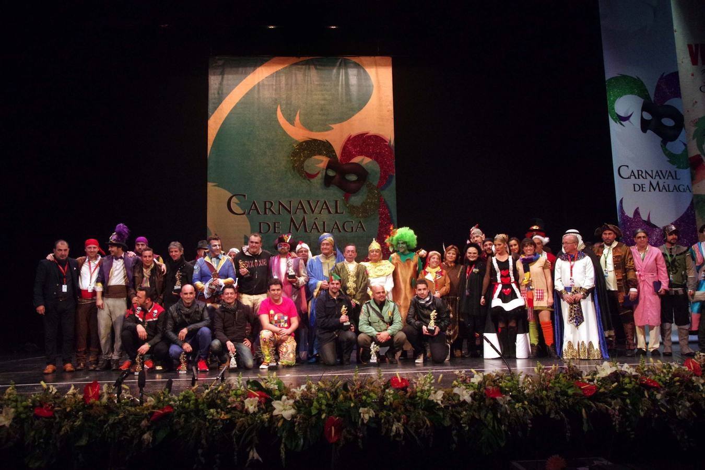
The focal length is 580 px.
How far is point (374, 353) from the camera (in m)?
6.289
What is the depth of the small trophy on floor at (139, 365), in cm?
578.5
